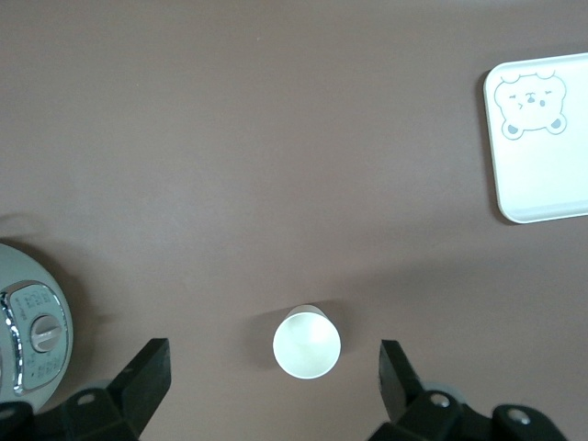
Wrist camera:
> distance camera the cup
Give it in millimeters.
about 435 mm
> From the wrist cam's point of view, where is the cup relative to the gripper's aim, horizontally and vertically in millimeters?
right by 23 mm / down by 128 mm
